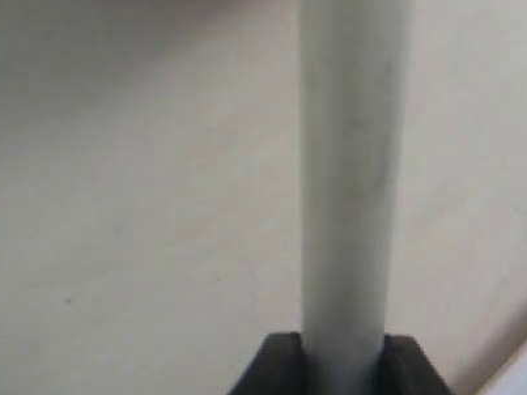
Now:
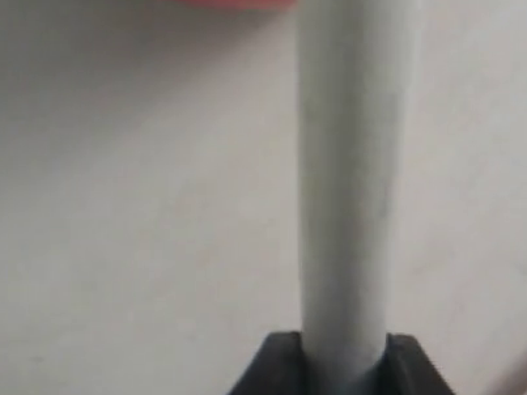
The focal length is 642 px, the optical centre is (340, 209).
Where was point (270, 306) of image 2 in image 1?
[283, 249]
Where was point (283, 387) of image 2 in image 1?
on the gripper
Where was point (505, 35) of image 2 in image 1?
out of view
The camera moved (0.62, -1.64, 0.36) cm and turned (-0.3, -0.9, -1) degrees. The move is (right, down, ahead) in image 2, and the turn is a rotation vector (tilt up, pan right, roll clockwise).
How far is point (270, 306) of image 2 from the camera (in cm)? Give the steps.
Same point in image 1: (283, 249)
Lens distortion: small
Without the rotation = (283, 249) rotated by (0.3, 0.9, 1) degrees = (293, 245)
Shift in y = 245 − 306 = -61 px
Pixels from centre = 245 − 209 = 36 px
Depth = (focal length × move down − pixels from centre × move ahead) ÷ shift = (642 × (-1.64) − 36 × 0.36) ÷ (-61) = (-1052.88 − 12.96) ÷ (-61) = -1065.84 ÷ (-61) = 17.5 cm
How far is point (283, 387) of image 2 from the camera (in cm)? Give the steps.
Same point in image 1: it moves with the camera, so can't triangulate
Depth ≈ 9.3 cm
